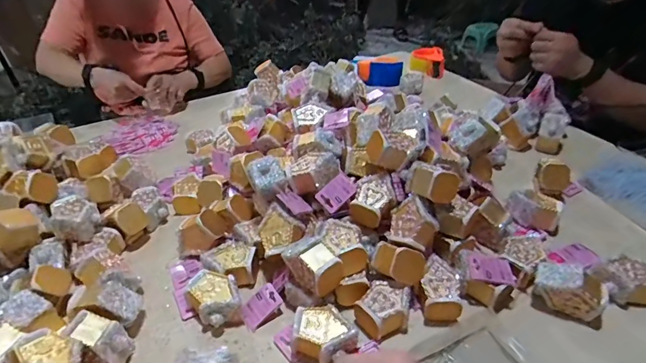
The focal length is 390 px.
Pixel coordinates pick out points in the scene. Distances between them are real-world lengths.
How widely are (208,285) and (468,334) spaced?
14.61 inches

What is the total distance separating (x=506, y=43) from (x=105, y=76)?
1.013 metres

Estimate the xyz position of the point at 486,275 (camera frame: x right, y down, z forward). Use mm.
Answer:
(232, 134, 554)

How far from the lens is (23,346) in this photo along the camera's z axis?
44.5 centimetres

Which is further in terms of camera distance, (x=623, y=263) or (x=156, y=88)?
(x=156, y=88)

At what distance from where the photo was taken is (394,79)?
1.163 metres

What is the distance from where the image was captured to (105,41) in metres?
1.137

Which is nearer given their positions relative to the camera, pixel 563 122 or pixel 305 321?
pixel 305 321

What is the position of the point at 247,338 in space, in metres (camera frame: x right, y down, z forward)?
(-0.105, 0.217, 0.541)

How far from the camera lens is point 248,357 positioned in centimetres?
52.1

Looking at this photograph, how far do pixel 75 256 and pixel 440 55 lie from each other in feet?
3.576

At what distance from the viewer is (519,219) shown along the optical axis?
0.694m

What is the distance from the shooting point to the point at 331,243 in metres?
0.565

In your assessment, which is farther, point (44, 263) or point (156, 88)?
point (156, 88)

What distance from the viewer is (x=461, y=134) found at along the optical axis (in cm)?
70.9

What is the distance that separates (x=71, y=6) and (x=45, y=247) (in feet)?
2.694

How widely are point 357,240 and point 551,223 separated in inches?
14.32

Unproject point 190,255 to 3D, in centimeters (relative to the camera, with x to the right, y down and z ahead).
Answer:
(-22.1, 12.2, 65.0)

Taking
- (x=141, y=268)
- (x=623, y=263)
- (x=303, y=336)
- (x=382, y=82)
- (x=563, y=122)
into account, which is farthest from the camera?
(x=382, y=82)

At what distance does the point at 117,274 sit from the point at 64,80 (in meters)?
0.839

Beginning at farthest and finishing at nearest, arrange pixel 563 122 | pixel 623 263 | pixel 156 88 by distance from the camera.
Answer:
pixel 156 88, pixel 563 122, pixel 623 263

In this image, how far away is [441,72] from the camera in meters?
1.225

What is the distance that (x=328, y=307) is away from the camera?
1.711 feet
